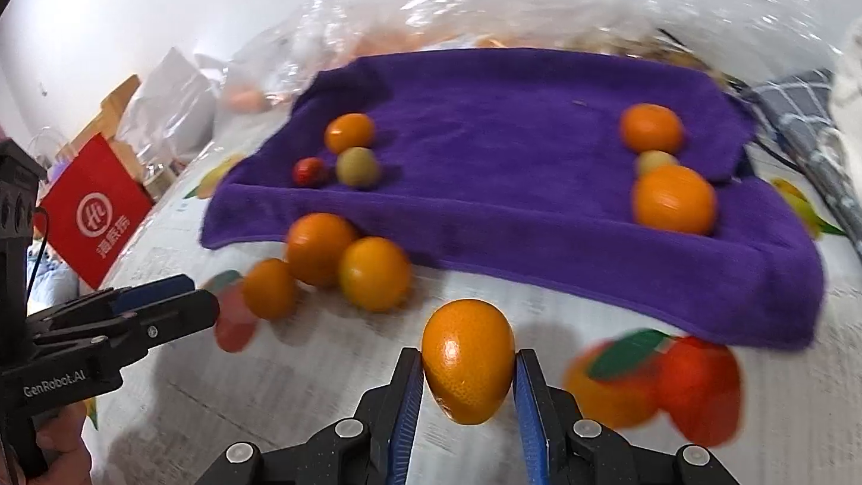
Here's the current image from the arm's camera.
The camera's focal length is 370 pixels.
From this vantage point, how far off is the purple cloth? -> Roughly 22.5 cm.
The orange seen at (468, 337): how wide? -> Roughly 2.9 cm.
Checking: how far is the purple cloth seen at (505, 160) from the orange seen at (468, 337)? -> Roughly 14.8 cm.
